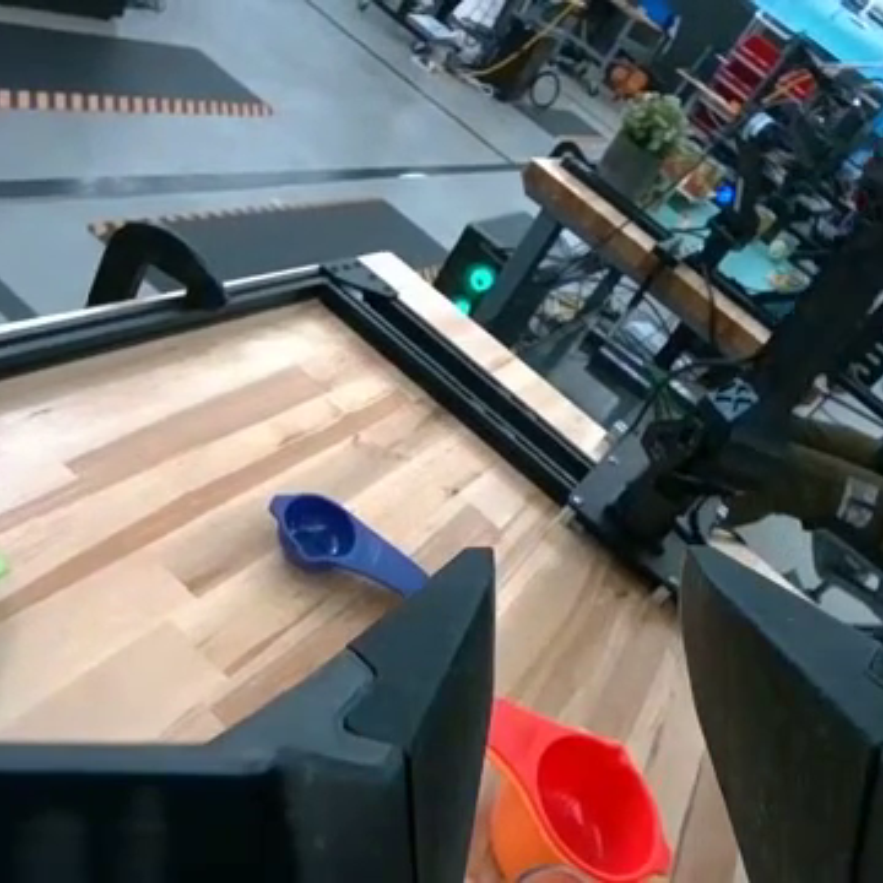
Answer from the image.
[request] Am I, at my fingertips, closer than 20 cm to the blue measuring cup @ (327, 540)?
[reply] No.
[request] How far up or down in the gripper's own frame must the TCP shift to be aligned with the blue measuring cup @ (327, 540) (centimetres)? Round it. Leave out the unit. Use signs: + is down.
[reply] 18
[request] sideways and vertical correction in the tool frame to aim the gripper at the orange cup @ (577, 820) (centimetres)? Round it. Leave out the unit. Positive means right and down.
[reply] (2, 29)
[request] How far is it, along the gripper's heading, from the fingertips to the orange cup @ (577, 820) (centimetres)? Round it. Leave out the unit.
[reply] 25
